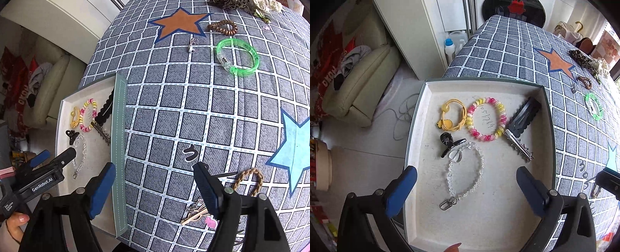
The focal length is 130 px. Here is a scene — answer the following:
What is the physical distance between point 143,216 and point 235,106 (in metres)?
0.228

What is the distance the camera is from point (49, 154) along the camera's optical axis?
21.4 centimetres

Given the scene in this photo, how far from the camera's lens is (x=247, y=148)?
142 millimetres

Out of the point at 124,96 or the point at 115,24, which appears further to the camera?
the point at 115,24

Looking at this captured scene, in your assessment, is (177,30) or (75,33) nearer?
(177,30)

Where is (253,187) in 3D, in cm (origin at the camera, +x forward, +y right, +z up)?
(12.7, 13.7, -8.4)

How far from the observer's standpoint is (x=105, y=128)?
0.236m

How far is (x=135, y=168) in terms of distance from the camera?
0.202 m

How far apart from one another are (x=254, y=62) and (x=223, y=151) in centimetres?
16.2

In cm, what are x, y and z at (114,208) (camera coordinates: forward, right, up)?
(16.5, -6.3, -12.7)

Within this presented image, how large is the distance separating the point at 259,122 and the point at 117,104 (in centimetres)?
22.1

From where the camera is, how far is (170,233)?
15.6 centimetres

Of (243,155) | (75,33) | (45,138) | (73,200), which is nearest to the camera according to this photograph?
(73,200)

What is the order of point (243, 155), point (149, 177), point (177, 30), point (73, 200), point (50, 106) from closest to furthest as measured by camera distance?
point (73, 200) < point (243, 155) < point (149, 177) < point (177, 30) < point (50, 106)

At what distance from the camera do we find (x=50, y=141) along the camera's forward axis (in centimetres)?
138.0

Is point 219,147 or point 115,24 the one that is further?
point 115,24

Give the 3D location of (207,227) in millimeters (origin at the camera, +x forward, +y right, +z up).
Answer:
(138, 79, -150)

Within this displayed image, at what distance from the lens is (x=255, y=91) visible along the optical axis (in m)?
0.149

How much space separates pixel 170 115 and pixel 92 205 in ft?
0.527

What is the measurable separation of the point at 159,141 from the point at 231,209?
0.151 m

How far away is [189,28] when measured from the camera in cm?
21.3

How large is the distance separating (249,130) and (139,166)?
174mm

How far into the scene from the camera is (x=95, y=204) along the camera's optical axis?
67 millimetres
